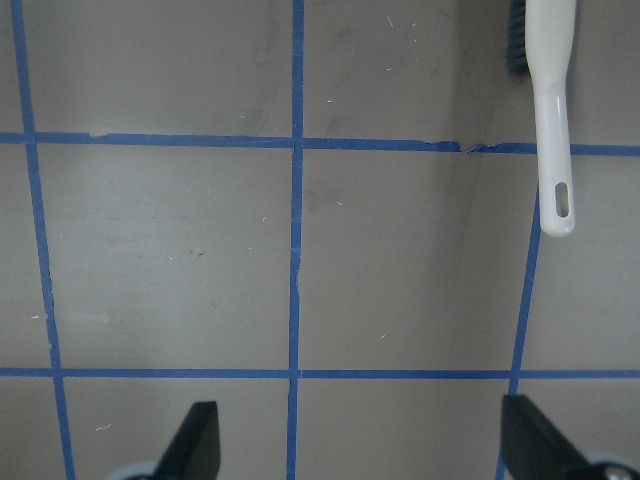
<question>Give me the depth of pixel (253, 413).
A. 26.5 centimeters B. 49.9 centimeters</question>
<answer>B. 49.9 centimeters</answer>
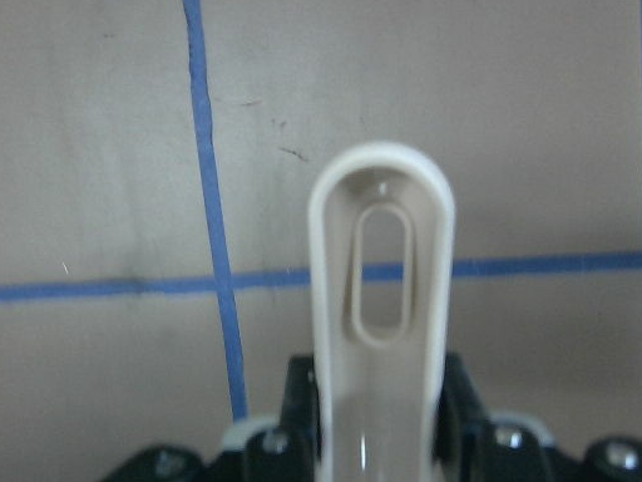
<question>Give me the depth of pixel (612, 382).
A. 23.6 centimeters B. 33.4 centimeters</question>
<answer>B. 33.4 centimeters</answer>
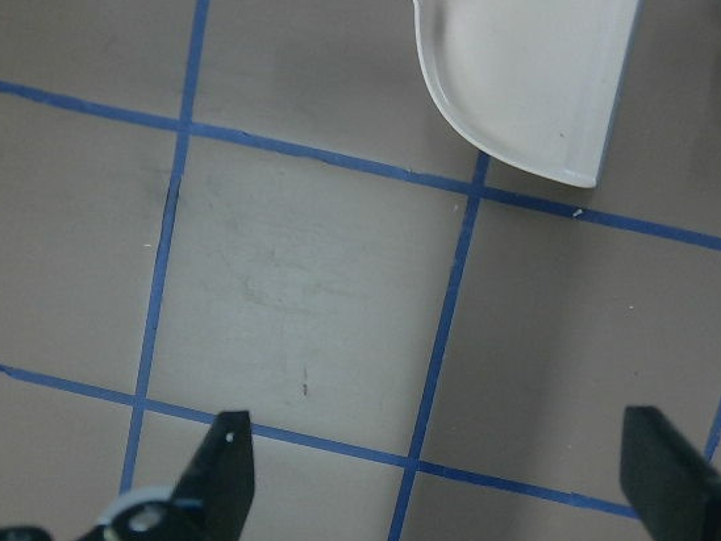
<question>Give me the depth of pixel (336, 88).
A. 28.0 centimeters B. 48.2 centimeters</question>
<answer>B. 48.2 centimeters</answer>
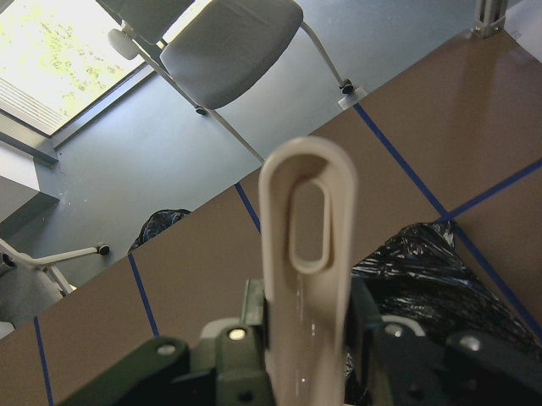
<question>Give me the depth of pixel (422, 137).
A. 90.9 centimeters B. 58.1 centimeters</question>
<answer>B. 58.1 centimeters</answer>
